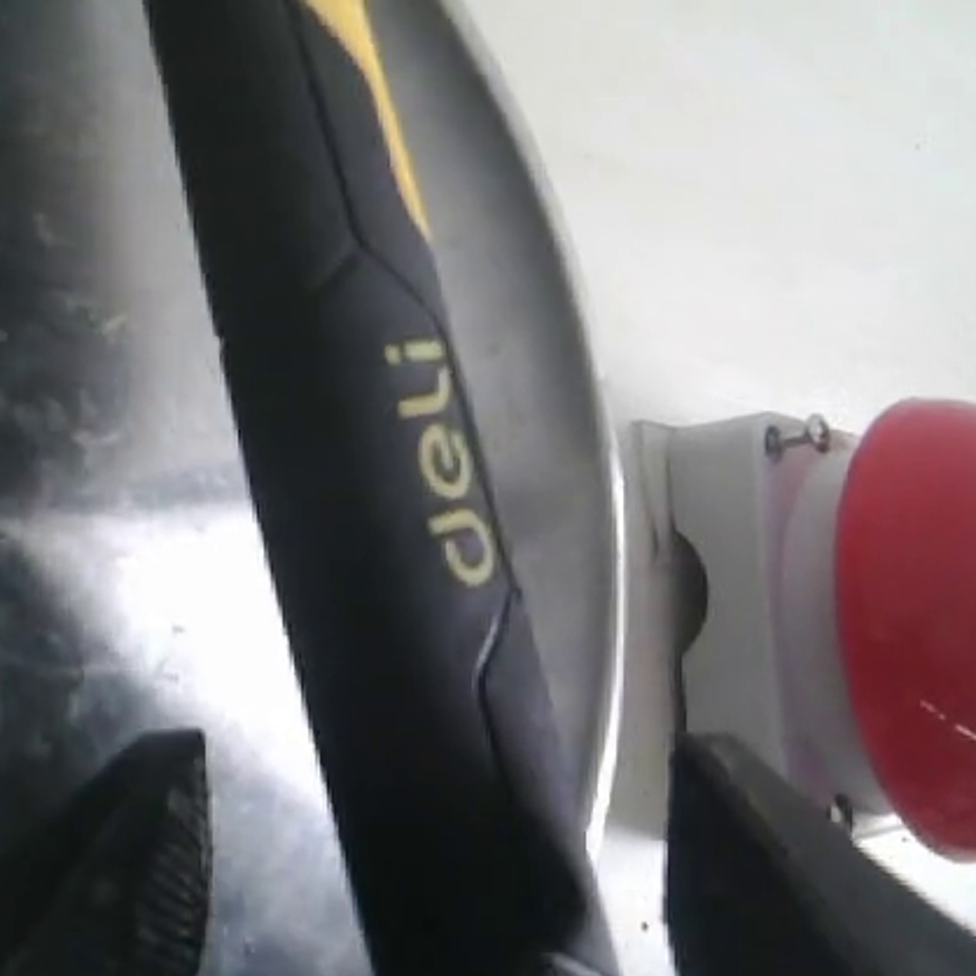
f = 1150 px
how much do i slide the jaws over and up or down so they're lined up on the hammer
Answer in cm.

left: 0.5; up: 3.8

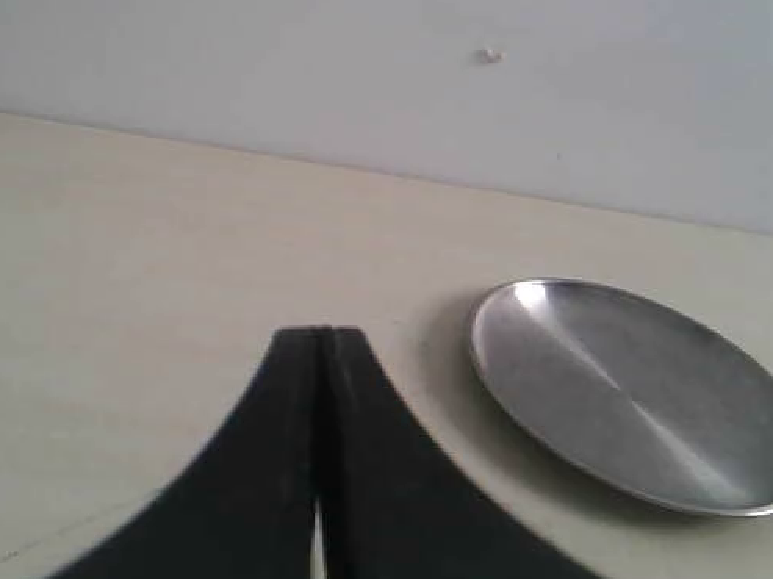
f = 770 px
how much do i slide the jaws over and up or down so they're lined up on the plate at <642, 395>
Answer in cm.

right: 19.7; down: 21.9

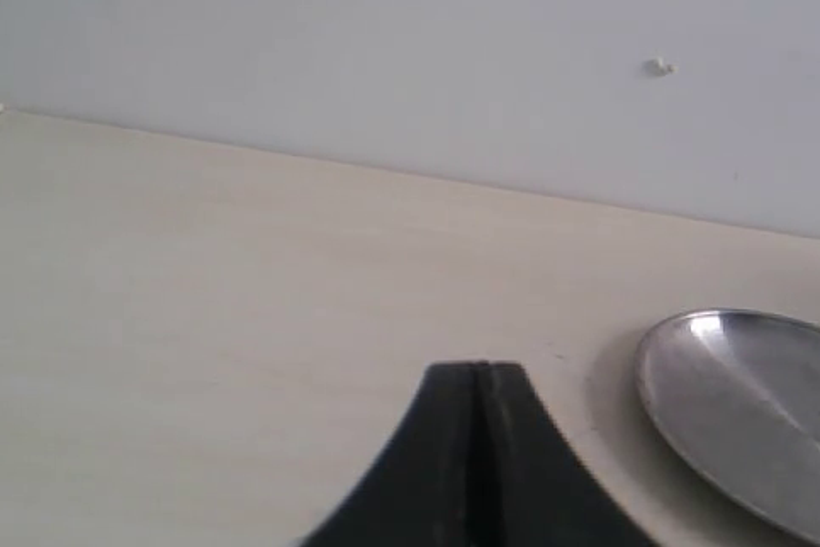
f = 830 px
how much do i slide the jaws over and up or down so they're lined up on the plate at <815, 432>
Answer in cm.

right: 19.2; down: 21.8

